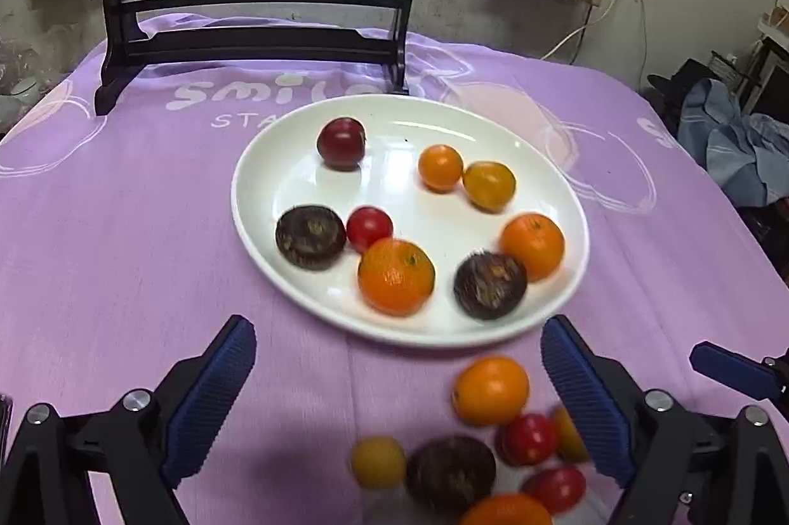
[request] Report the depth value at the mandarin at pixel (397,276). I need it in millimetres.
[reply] 206 millimetres
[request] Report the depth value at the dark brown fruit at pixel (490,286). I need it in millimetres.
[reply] 214 millimetres
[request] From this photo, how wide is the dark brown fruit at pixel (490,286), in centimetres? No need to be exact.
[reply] 4 centimetres
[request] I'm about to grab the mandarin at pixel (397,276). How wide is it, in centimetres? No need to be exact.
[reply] 4 centimetres
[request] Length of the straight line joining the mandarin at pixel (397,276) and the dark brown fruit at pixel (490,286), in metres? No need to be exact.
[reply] 0.05 metres
